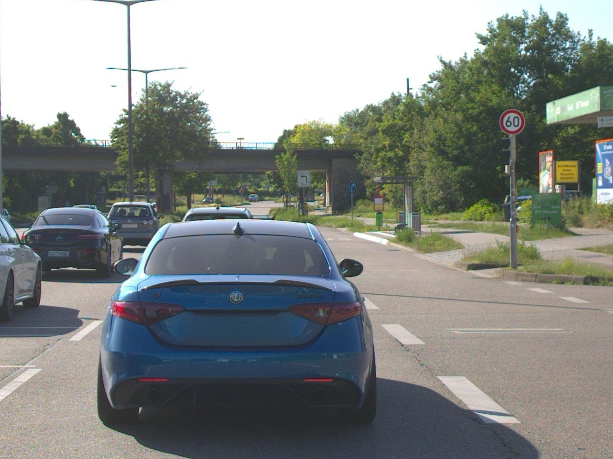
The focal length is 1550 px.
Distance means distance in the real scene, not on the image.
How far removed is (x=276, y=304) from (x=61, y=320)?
1122 cm

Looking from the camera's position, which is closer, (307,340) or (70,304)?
(307,340)

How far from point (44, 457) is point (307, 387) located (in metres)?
1.67

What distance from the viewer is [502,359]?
50.5 feet

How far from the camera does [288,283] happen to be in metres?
9.67

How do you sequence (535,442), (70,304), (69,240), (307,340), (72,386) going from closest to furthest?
1. (307,340)
2. (535,442)
3. (72,386)
4. (70,304)
5. (69,240)

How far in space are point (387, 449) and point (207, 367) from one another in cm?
138

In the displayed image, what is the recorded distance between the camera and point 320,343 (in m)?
9.49

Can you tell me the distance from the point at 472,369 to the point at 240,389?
553 centimetres

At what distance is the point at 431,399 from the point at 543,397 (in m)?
0.95

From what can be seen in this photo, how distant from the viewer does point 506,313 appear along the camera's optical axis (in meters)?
21.8

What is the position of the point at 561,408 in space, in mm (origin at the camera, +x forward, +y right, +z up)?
(11770, 1926, -1347)

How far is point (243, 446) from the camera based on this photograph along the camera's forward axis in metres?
9.73

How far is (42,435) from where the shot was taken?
1031 centimetres

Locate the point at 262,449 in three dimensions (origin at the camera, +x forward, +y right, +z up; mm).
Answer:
(9759, -275, -1374)

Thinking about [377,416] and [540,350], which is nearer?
[377,416]

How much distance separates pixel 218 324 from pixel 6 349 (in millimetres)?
7208

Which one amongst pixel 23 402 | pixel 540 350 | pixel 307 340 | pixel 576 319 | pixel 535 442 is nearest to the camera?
pixel 307 340

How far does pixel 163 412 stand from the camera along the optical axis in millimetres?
9639

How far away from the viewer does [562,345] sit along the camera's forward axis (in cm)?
1714

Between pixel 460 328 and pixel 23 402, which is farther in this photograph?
pixel 460 328

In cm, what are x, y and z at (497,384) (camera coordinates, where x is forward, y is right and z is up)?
(1331, 163, -132)

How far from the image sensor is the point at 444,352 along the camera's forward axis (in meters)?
16.0
